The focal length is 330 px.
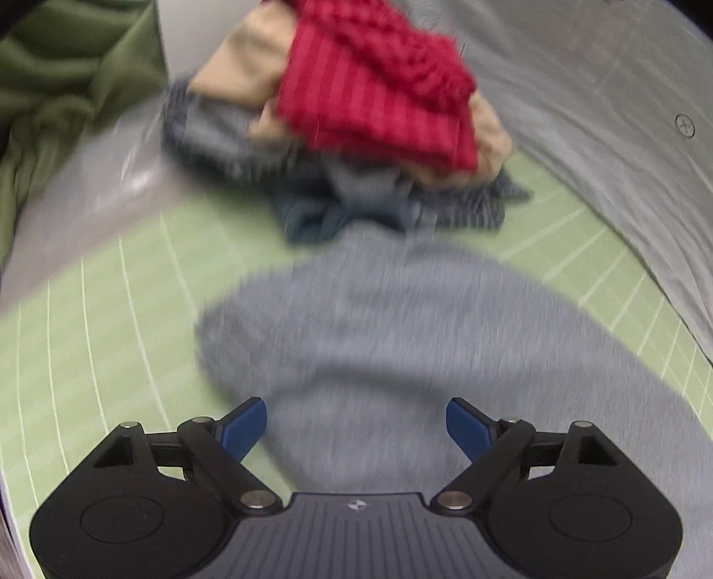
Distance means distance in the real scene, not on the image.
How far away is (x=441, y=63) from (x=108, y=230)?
1.137 ft

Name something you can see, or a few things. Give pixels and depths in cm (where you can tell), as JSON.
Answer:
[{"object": "green grid mat", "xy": [103, 329], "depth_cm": 20.3}, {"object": "grey garment", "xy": [366, 329]}, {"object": "pale grey sheet", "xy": [614, 133]}, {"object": "olive green cloth", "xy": [58, 89]}]

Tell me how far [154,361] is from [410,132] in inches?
9.36

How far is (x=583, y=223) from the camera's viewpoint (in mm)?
320

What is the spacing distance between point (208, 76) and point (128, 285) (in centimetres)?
19.3

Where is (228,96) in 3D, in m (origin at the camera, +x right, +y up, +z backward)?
(-0.101, 0.179, -0.206)

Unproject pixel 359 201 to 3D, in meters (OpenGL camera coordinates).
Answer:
(0.003, 0.088, -0.238)

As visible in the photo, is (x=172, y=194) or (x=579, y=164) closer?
(x=172, y=194)

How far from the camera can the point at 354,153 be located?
23.6 cm

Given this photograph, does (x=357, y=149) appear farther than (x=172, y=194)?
No

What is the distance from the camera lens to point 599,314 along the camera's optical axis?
24.5 cm

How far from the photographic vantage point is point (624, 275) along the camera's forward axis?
28.0cm

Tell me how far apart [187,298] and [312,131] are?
15.0 cm

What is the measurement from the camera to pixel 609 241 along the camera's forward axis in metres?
0.311

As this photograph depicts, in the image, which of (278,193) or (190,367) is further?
(278,193)

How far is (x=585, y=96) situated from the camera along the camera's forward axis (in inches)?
11.42

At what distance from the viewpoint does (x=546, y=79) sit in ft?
1.065

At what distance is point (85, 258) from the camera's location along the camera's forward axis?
24.1cm
